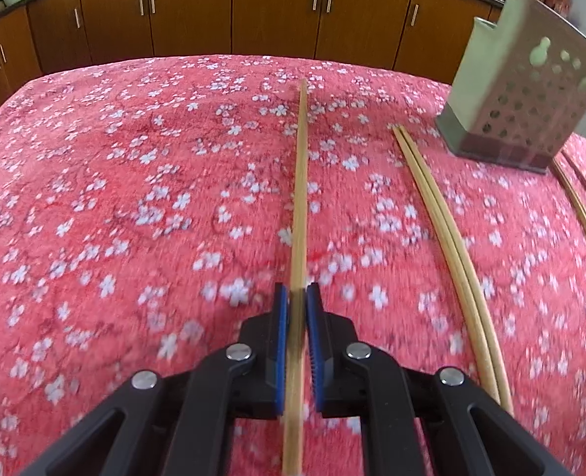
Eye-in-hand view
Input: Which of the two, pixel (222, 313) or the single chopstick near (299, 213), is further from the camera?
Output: the single chopstick near (299, 213)
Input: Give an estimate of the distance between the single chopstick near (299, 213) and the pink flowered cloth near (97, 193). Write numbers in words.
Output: twelve centimetres
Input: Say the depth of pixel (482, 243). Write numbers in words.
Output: sixteen centimetres
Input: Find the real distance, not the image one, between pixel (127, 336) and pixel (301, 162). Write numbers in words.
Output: thirteen centimetres
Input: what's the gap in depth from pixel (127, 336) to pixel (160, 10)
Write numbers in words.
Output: eighty-four centimetres
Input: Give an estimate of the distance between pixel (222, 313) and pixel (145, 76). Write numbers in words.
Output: twenty-five centimetres
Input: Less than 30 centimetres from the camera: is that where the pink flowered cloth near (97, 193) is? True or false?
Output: true
